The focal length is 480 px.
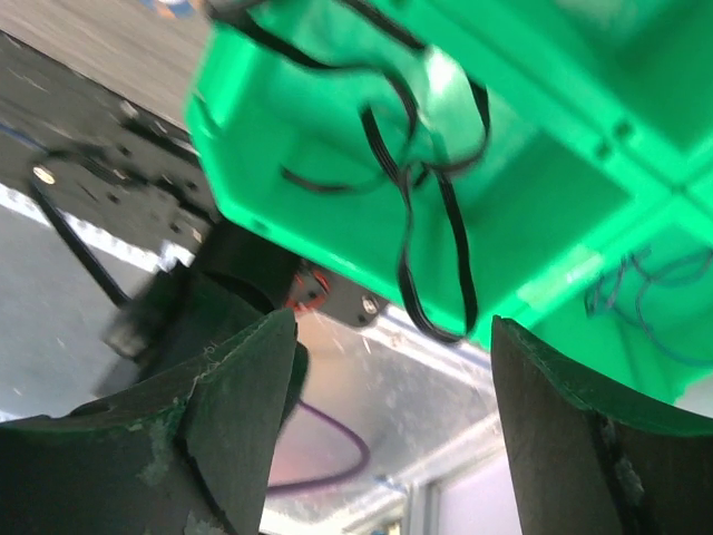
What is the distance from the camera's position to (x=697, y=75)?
17.2 cm

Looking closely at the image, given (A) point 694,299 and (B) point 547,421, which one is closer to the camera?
(B) point 547,421

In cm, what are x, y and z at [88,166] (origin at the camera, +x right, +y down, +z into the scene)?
(-16.1, -6.1, 30.5)

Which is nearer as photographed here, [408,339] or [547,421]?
[547,421]

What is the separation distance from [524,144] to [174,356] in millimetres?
198

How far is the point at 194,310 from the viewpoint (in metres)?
0.213

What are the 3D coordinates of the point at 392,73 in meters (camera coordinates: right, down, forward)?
(0.018, -0.097, 0.239)

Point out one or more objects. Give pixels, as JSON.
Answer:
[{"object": "blue cable", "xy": [637, 318]}, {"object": "black cable", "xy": [416, 190]}]

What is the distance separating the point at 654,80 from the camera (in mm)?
194

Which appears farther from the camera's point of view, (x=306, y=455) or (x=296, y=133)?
(x=306, y=455)

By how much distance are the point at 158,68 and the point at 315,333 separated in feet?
0.694

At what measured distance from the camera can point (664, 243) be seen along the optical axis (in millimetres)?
273

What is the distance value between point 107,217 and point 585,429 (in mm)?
334

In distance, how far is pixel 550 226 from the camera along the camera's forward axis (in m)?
0.215

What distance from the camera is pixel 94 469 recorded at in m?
0.055

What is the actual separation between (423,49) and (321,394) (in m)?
0.318

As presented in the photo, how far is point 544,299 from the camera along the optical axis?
21.9 cm

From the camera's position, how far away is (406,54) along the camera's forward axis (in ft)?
0.757
